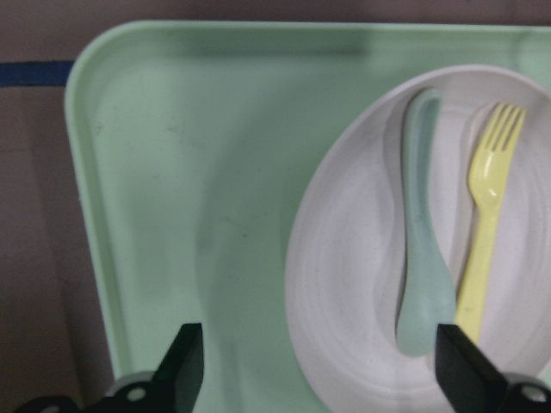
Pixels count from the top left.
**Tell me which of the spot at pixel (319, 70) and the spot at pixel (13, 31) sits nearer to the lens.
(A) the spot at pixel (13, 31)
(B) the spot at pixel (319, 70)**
(A)

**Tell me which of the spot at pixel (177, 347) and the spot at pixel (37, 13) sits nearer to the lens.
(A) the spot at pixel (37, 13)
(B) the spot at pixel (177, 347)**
(B)

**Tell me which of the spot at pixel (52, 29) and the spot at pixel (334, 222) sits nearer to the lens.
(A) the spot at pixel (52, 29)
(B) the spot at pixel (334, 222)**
(A)

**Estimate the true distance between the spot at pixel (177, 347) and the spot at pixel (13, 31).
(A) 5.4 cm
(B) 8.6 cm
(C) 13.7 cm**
(C)

